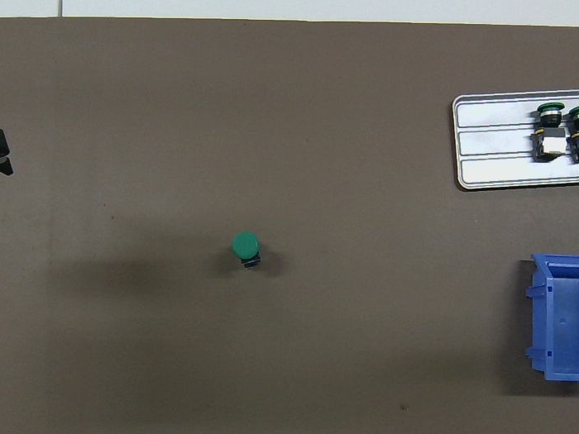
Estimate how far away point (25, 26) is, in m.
0.883
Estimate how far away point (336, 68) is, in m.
0.883
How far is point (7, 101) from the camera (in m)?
0.876
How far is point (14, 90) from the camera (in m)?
0.877
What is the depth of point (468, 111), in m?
0.876
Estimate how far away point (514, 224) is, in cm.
86.1
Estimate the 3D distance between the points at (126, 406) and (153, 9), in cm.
61.4
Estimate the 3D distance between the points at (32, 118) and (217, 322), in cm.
42.6
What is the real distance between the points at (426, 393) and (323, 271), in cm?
23.7
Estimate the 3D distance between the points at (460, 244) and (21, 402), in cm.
69.2
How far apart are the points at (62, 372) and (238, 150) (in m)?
0.425
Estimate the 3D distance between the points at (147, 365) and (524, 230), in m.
0.603
